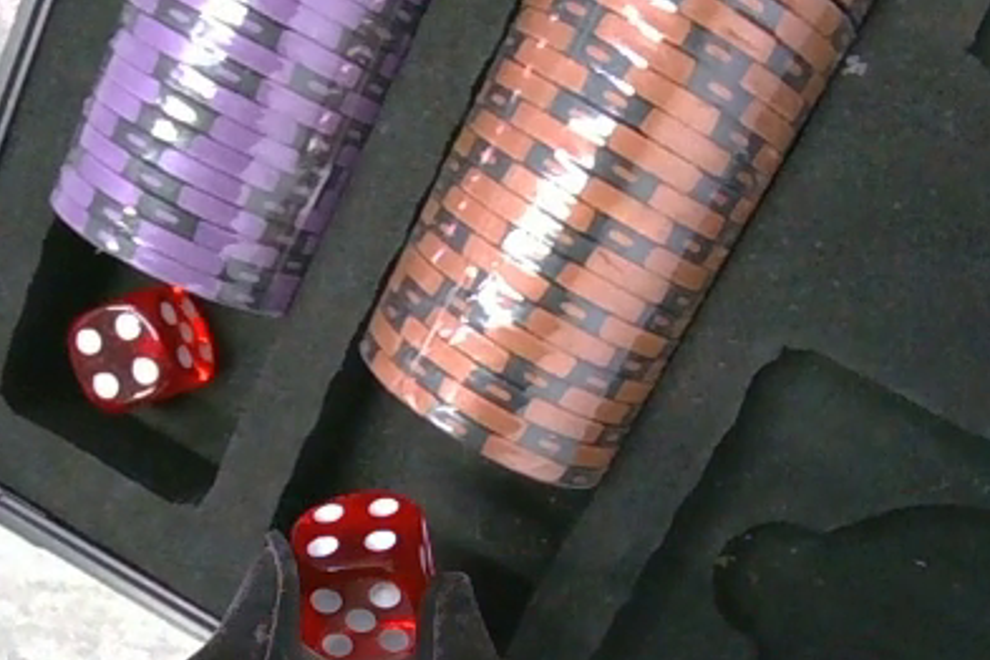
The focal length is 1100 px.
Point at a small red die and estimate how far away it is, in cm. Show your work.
Location: (142, 348)
Edge pixels: (71, 368), (209, 328)
Span in pixels = √((209 - 71)² + (368 - 328)²) = 144 px
Real span ≈ 2.3 cm
Depth = focal length × real span / span in pixels = 1100 × 2.3 / 144 = 17.6 cm
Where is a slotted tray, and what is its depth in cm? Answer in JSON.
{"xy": [940, 303], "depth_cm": 14.1}
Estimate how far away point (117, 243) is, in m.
0.147
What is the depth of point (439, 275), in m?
0.142
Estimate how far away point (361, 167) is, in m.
0.154
